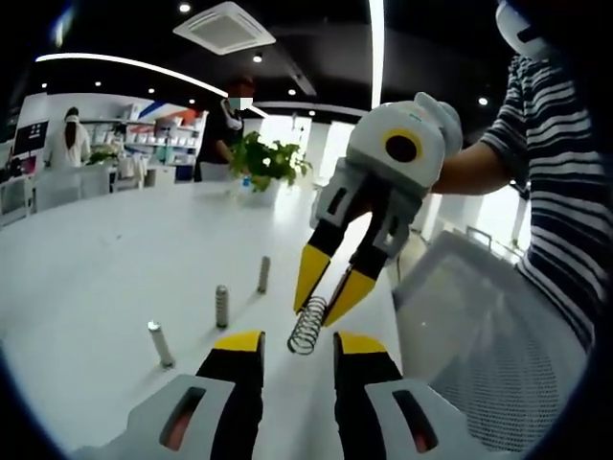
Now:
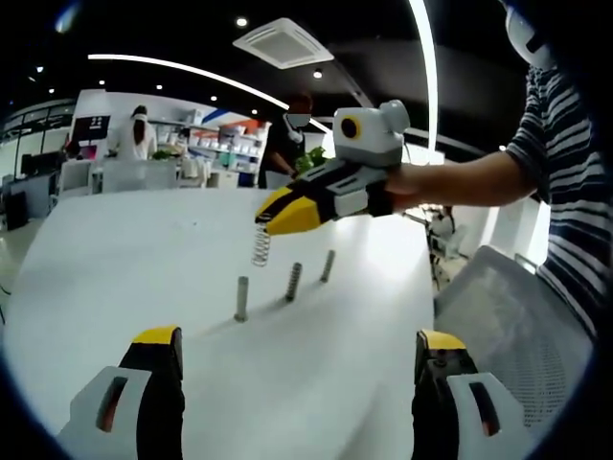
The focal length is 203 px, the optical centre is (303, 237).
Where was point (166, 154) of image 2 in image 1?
[102, 156]
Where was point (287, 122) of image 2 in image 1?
[226, 109]
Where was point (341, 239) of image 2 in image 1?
[281, 231]
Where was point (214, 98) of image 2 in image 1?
[151, 90]
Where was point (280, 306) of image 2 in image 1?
[213, 336]
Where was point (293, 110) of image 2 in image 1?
[228, 96]
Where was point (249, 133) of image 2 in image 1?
[186, 124]
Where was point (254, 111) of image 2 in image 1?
[191, 101]
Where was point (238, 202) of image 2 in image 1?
[169, 201]
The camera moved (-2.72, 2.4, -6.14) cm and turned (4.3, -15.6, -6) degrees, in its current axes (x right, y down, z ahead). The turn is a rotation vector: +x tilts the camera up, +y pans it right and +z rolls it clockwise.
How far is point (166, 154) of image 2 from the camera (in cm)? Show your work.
Same point in image 1: (102, 156)
Lens distortion: too large to triangulate
Estimated depth ≈ 256.6 cm
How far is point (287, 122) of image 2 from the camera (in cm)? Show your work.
Same point in image 1: (226, 109)
Lens distortion: too large to triangulate
Estimated depth ≈ 131.5 cm
